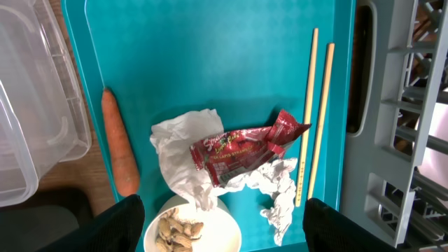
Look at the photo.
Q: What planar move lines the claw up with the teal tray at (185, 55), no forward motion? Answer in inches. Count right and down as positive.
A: (-1.7, -1.2)
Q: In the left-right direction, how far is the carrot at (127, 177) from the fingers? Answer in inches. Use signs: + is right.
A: -4.4
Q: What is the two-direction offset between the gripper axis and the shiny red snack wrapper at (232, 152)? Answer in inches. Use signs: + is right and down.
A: (0.4, 2.7)
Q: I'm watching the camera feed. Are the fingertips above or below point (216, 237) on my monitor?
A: above
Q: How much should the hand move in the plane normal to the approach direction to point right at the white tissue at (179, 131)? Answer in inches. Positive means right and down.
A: (-2.0, 1.9)
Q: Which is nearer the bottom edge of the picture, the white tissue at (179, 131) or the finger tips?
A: the finger tips
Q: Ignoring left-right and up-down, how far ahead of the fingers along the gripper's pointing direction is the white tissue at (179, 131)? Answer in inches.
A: 6.4
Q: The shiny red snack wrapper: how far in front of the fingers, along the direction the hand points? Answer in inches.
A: 5.9
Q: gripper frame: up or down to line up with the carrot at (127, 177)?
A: down
